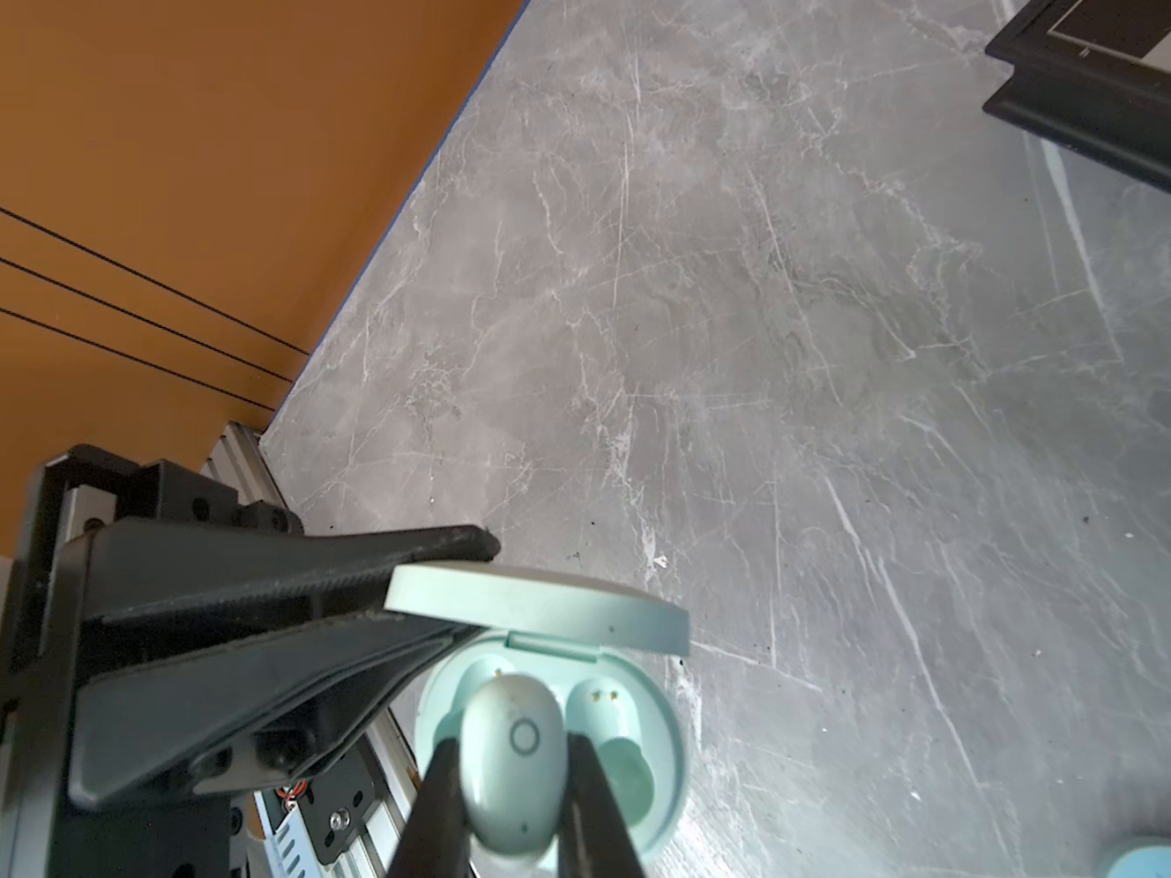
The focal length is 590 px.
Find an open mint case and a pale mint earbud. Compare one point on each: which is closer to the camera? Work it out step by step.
Open mint case: at (668, 766), depth ≈ 11.4 cm
Pale mint earbud: at (514, 770), depth ≈ 7.7 cm
Depths: 7.7 < 11.4
Closer to the camera: pale mint earbud
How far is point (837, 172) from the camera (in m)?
0.325
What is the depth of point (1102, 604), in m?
0.220
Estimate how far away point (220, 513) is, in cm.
17.0
